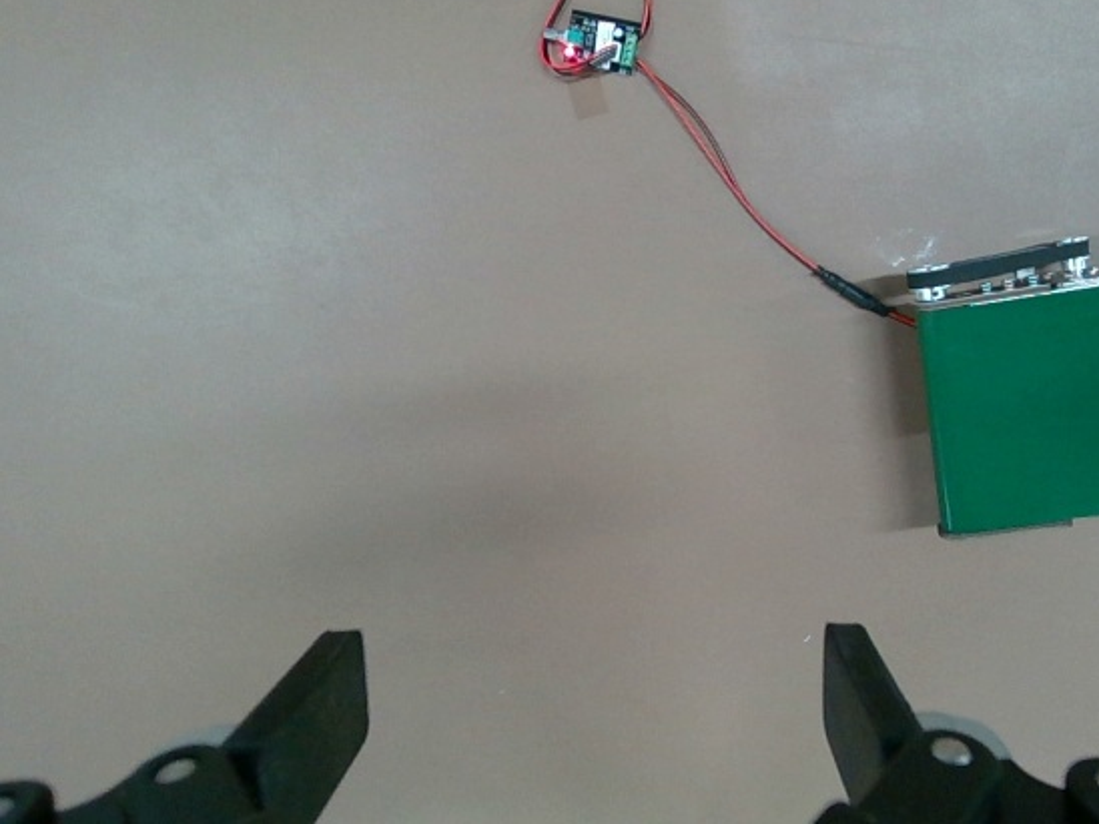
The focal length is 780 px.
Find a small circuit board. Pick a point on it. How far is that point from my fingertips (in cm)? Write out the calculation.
Where the fingertips would meet: at (599, 645), depth ≈ 16.4 cm
Small circuit board: at (590, 33), depth ≈ 52.8 cm
Forward = object depth − fingertip depth = 52.8 − 16.4 = 36.4 cm
Right of the fingertips ≈ -2.9 cm
Down from the fingertips ≈ -27.9 cm
Straight-line distance = √(forward² + right² + down²) = √(36.4² + (-2.9)² + (-27.9)²) = 46.0 cm
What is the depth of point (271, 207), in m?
0.57
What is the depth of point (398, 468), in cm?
60.1
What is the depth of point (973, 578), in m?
0.58
